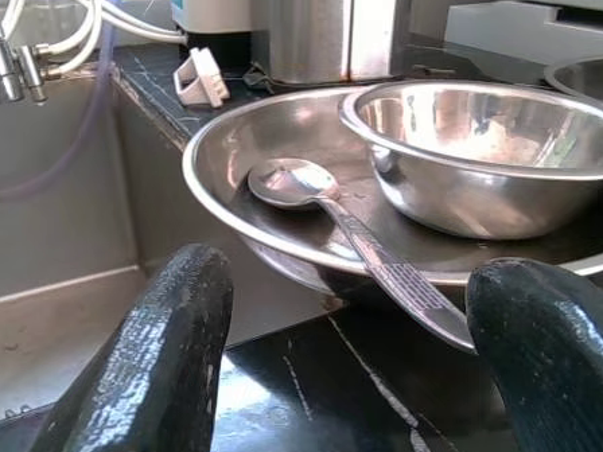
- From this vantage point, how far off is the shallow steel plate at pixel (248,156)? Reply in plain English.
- I'd estimate 26.0 cm.
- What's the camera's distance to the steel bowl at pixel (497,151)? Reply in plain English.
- It's about 25.4 cm away.
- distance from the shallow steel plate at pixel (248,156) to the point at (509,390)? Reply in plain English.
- Just about 19.2 cm.
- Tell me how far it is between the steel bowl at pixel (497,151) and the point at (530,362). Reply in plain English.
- 19.1 cm or so.
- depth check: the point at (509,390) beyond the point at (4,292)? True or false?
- False
